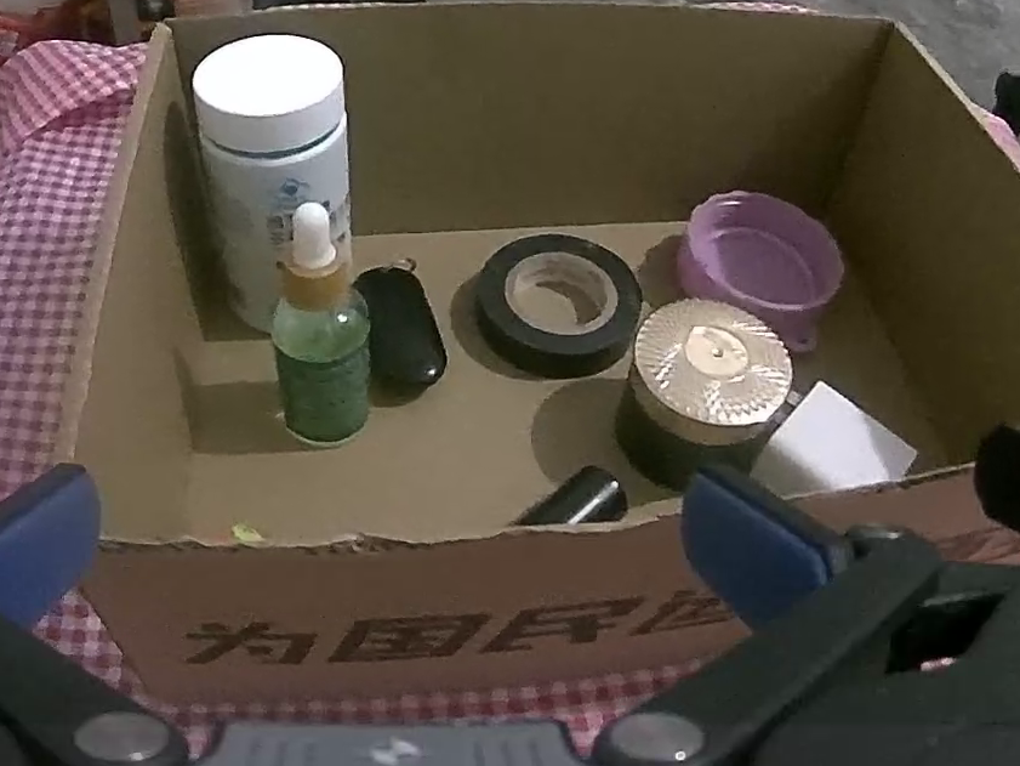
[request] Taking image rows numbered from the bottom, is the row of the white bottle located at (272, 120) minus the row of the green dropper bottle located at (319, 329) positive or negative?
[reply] Positive
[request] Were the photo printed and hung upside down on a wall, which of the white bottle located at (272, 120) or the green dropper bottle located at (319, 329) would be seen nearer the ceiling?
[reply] The green dropper bottle
